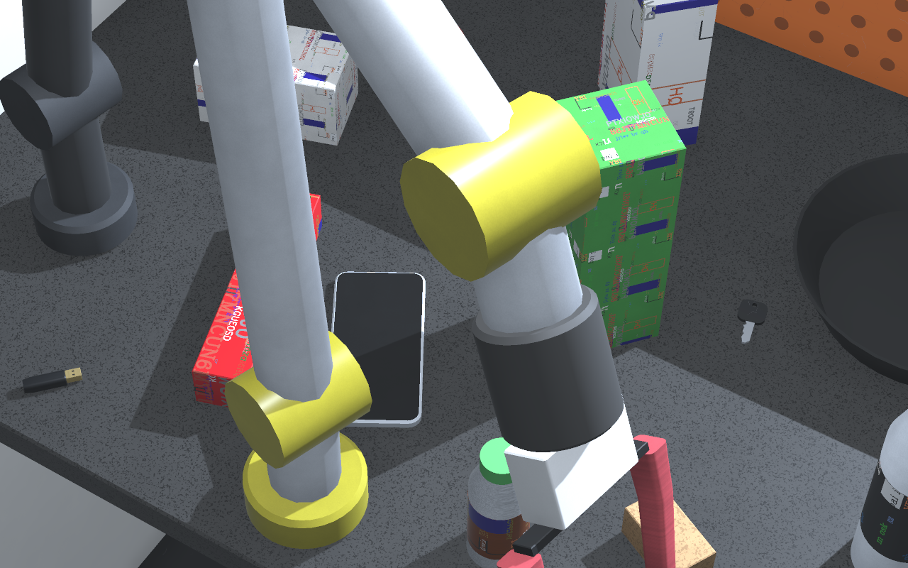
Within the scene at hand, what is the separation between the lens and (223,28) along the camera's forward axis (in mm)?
1012

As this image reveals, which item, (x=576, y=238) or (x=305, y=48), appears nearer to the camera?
(x=576, y=238)

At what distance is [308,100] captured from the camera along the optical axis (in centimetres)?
157.0

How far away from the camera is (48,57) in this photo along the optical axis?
136.1cm

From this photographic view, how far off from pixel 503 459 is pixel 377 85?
0.41 meters

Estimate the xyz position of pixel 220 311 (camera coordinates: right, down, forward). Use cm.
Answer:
(-18.0, 2.1, 143.2)

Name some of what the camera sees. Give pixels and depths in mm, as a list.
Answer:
- phone (384, 341): 1454 mm
- key (751, 317): 1481 mm

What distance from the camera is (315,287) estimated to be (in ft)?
3.87

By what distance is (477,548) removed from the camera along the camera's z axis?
4.318 feet

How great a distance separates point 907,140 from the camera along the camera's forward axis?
5.302 feet

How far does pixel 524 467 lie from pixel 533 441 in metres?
0.02

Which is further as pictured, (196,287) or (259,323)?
(196,287)

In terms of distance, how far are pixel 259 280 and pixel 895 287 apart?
59.0cm

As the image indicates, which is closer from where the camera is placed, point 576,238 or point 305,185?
point 305,185

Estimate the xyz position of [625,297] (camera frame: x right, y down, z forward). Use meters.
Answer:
(0.131, 0.011, 1.418)

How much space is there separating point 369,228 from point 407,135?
0.62 metres

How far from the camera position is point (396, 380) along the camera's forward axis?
142.9 centimetres

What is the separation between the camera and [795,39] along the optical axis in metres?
1.68
